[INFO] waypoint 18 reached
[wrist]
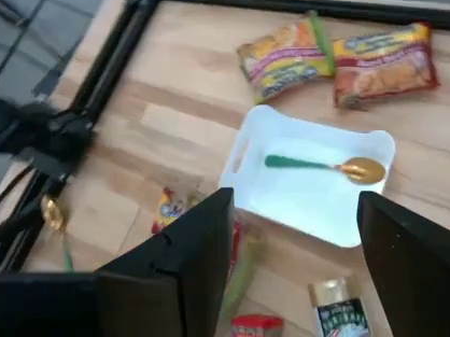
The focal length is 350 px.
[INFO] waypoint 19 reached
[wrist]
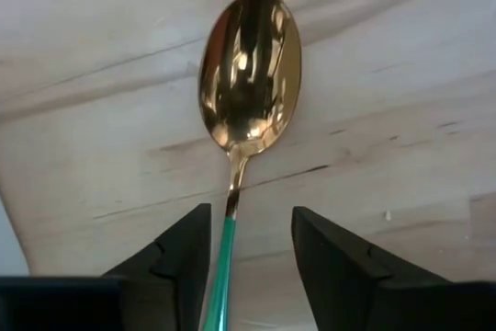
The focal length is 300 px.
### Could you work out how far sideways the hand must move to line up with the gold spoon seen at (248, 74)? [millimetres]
Left: 3 millimetres.

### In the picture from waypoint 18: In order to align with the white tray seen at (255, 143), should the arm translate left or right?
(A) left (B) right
(A) left

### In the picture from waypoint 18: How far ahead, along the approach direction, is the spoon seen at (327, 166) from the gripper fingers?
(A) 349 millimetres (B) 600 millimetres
(A) 349 millimetres

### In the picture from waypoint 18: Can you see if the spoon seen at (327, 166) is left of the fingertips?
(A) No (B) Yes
(A) No

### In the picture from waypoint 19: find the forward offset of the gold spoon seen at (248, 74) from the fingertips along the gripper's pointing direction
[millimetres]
7 millimetres.

